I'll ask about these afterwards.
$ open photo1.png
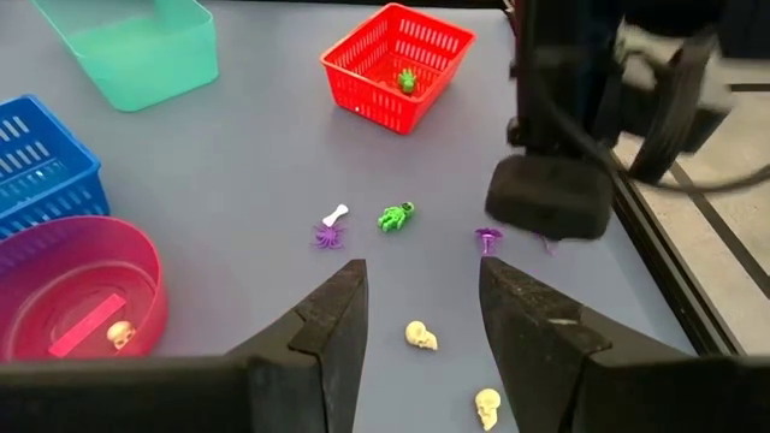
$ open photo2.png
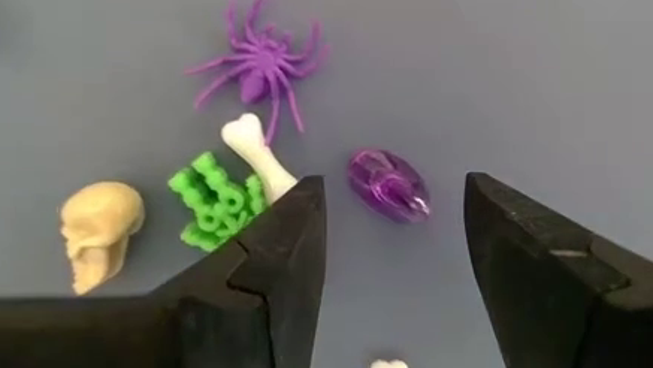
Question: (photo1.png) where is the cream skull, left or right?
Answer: Left.

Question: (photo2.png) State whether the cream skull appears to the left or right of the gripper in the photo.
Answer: Left.

